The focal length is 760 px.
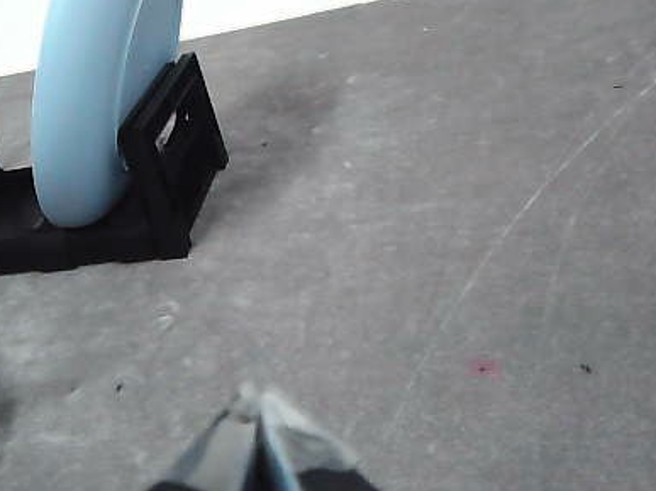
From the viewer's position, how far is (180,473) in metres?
0.096

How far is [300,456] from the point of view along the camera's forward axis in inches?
4.08

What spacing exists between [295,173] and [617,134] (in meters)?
0.182

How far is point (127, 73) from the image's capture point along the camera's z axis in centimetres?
37.6

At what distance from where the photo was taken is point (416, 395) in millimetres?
299

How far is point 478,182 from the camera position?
1.387 ft

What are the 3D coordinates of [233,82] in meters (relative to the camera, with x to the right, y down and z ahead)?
(-0.080, -0.137, 0.639)

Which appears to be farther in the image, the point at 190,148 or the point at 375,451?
the point at 190,148

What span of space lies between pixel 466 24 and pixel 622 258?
1.116ft

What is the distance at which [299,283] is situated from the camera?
376 mm

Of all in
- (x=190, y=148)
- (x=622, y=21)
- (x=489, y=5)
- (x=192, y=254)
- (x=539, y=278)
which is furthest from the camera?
(x=489, y=5)

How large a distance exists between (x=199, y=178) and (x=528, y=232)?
0.201 meters

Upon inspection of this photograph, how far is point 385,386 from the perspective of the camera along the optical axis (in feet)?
1.003

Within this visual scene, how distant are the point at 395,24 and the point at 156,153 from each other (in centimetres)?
33.5

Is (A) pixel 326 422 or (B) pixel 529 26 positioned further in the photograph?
(B) pixel 529 26

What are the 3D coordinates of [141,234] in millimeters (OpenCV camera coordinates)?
(-104, -6, 418)

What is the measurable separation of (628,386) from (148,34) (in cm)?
28.3

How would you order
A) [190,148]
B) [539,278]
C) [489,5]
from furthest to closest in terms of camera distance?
1. [489,5]
2. [190,148]
3. [539,278]

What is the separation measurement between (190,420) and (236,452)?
0.706ft

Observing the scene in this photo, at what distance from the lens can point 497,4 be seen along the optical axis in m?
0.653

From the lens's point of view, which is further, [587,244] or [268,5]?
[268,5]

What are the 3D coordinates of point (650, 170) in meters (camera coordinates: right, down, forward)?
(0.158, -0.037, 0.396)

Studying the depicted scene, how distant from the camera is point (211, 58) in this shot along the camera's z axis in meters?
0.706
